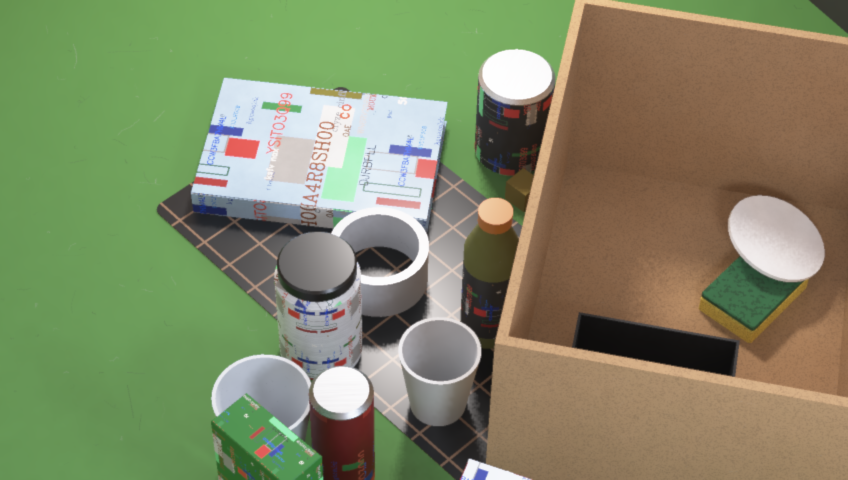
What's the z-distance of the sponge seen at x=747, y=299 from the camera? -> Around 168 centimetres.
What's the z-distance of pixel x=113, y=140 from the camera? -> Around 183 centimetres.
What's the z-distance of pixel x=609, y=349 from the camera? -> Around 166 centimetres.
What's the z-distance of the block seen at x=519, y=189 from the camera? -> Around 177 centimetres.
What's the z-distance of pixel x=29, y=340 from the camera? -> Around 167 centimetres.
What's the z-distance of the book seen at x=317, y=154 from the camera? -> Around 178 centimetres.
